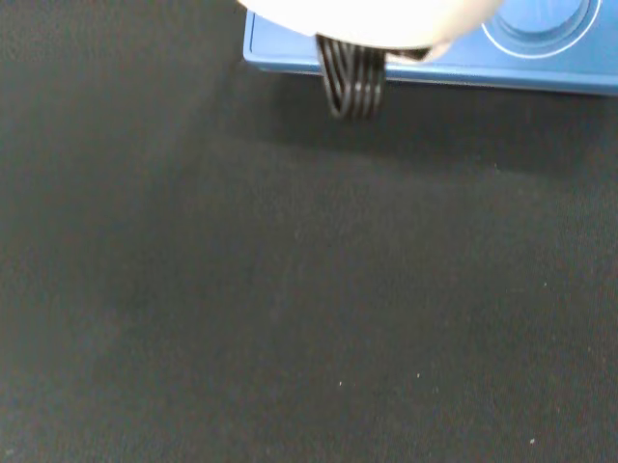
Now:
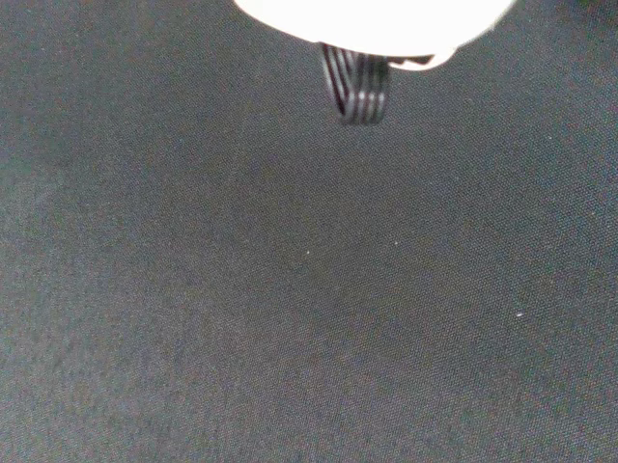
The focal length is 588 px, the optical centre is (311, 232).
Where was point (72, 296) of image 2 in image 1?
[130, 427]
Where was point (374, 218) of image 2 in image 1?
[398, 352]
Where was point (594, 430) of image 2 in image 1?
out of view
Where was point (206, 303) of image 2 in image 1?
[249, 432]
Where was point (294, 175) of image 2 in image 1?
[328, 315]
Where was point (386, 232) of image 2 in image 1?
[410, 365]
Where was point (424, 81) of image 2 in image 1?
[435, 236]
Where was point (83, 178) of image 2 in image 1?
[147, 321]
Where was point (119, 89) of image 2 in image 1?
[182, 246]
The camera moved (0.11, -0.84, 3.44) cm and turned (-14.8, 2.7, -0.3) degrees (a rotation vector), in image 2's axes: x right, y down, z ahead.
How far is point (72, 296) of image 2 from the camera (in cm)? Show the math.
Match in image 1: (130, 427)
Lens distortion: small
Without the rotation = (130, 427) rotated by (14.8, -2.7, 0.3) degrees = (108, 269)
Parallax in x = 108 − 72 = 36 px
Pixels from centre = 108 − 311 = -203 px
Depth = (focal length × move right − pixels from centre × move ahead) / parallax = (588 × 0.11 − (-203) × 3.44) / 36 = (64.68 − (-698.32)) / 36 = 763 / 36 = 21.2 cm
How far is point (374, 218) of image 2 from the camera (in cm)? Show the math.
Match in image 1: (398, 352)
Lens distortion: small
Without the rotation = (398, 352) rotated by (14.8, -2.7, 0.3) degrees = (368, 199)
Parallax in y = 199 − 218 = -19 px
Pixels from centre = 199 − 232 = -33 px
Depth = (focal length × move down − pixels from centre × move ahead) / parallax = (588 × (-0.84) − (-33) × 3.44) / (-19) = (-493.92 − (-113.52)) / (-19) = -380.4 / (-19) = 20.0 cm
